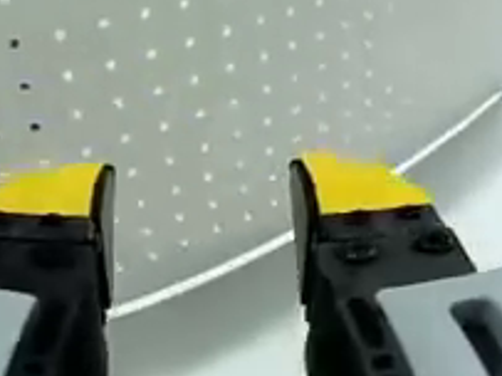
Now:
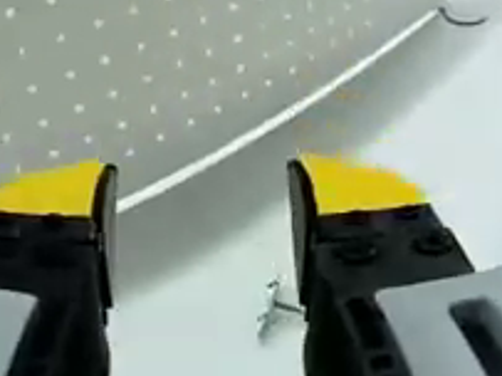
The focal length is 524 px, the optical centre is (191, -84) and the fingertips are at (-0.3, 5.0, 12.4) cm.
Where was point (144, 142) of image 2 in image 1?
[197, 208]
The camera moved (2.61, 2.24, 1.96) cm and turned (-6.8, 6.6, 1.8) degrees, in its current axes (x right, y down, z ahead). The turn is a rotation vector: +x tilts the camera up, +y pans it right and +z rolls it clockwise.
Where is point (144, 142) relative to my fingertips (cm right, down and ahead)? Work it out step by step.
In image 1: (197, 208)
Lens distortion: too large to triangulate
Depth by eye ≈ 34.5 cm
Right of the camera ≈ -3.3 cm
Down from the camera ≈ 15.9 cm
Offset = (right, down, depth) - fingertips = (-3.3, 15.9, 34.5) - (-0.3, 5.0, 12.4) = (-3.0, 10.9, 22.1) cm
Between the fingers? no
